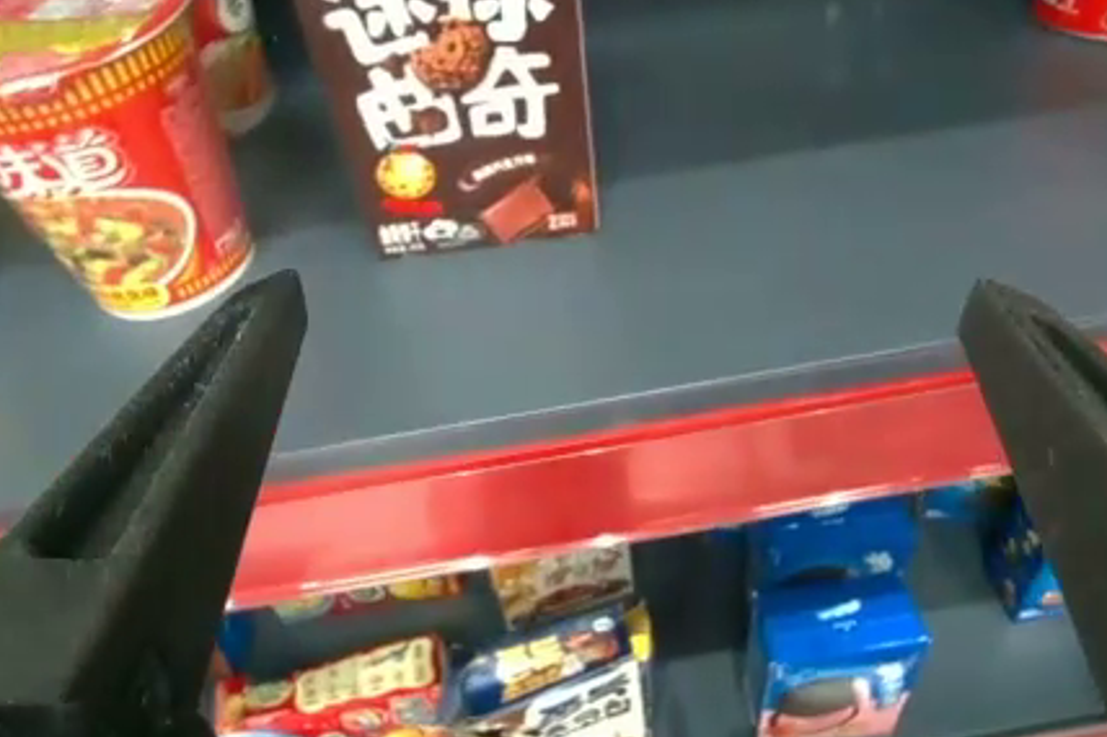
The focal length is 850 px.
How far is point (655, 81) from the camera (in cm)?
40.0
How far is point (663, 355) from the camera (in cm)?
27.5
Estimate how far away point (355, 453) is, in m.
0.26
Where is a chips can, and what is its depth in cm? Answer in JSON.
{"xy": [53, 71], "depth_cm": 23.3}
